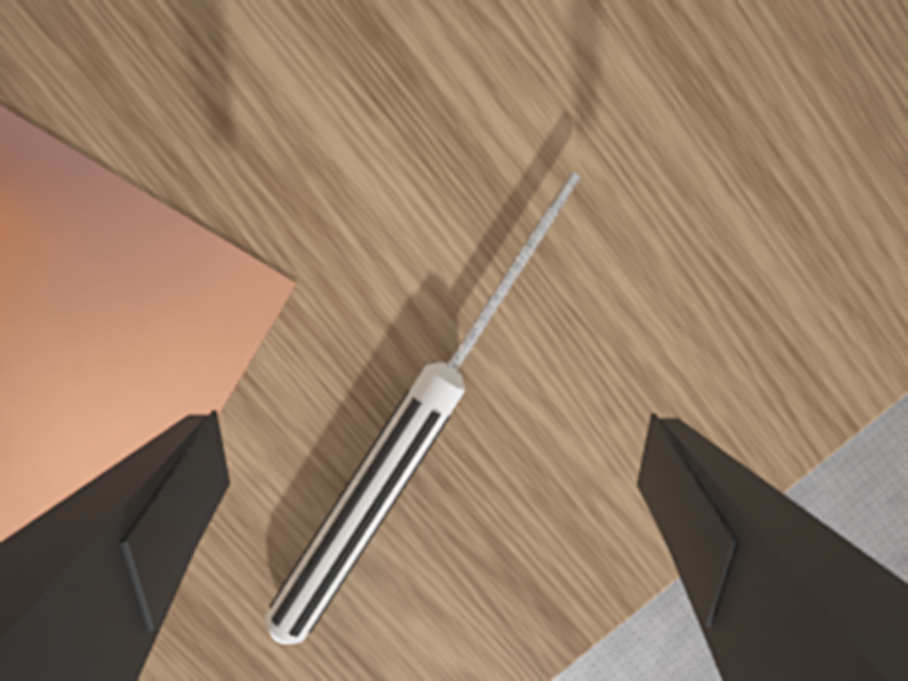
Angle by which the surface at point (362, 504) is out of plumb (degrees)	82°
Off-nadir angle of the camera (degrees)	7°
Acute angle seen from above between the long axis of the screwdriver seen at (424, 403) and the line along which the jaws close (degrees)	58°
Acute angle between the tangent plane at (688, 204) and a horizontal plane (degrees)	0°
